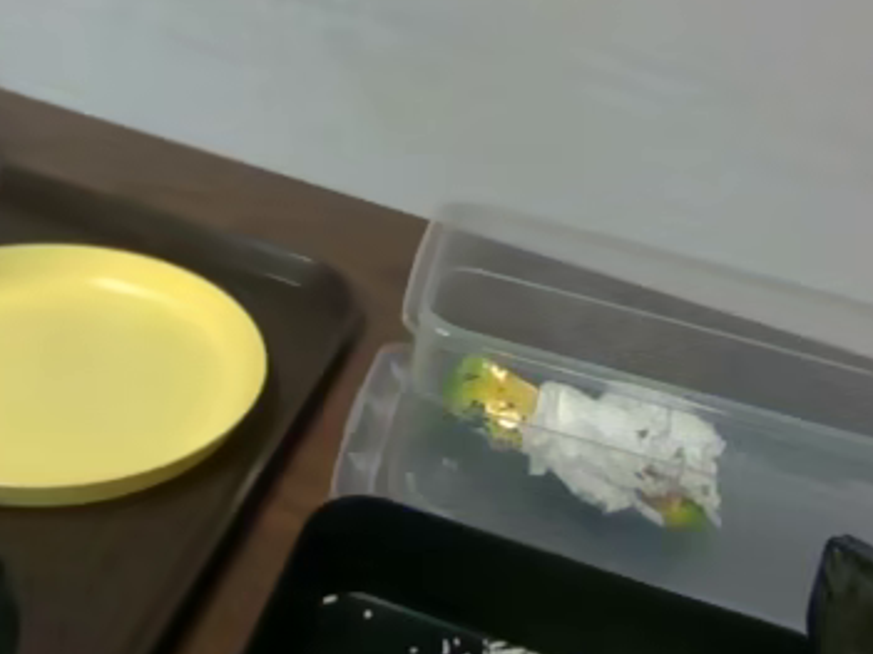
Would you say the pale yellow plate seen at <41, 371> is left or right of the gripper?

Pretty sure it's left.

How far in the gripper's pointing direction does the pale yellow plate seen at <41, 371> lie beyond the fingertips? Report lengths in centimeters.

About 25.6 cm along the axis.

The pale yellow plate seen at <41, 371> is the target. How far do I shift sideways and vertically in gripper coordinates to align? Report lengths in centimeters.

It's 16.6 cm to the left and 10.5 cm down.

